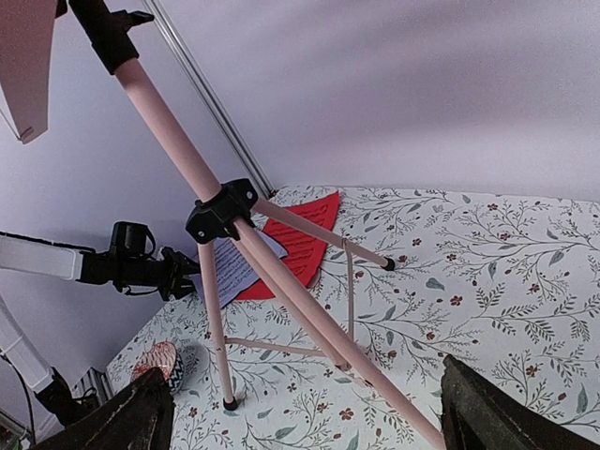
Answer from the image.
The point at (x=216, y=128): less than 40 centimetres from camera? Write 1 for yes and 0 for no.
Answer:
0
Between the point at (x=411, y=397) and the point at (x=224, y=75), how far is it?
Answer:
79.1 centimetres
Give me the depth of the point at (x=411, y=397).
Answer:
31.0 centimetres
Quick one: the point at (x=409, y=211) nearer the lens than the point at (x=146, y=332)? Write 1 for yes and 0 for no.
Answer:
1
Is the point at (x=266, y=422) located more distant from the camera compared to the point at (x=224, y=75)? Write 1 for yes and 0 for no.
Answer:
0
